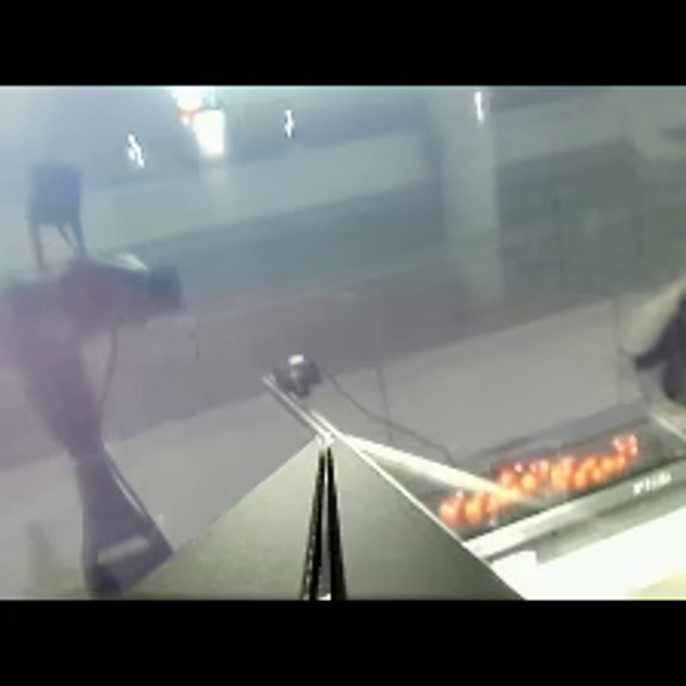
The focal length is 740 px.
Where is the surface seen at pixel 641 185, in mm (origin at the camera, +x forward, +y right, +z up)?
(414, 181, 96)

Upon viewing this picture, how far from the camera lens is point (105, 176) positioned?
32.0cm

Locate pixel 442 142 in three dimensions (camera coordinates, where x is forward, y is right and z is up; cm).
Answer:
(36.9, 6.2, 10.7)

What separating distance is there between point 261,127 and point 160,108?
4.6 cm

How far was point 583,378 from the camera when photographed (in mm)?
433

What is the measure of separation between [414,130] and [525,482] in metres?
0.215

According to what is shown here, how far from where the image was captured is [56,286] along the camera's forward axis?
32.5 centimetres

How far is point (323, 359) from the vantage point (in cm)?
37.4

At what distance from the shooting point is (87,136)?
0.314 meters

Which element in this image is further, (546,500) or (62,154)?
(546,500)

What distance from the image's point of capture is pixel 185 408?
35.7 cm

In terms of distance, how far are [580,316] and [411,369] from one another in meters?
0.108

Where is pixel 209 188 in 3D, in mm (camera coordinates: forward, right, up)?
(337, -50, 76)

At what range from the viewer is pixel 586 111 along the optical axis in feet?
1.284

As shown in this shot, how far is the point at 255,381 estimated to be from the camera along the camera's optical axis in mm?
365

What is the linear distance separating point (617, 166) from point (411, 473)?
0.669 feet

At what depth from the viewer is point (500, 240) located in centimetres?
39.2

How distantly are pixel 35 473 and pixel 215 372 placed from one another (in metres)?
0.095

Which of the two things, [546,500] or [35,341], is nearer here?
[35,341]

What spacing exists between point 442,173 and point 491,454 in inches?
6.40
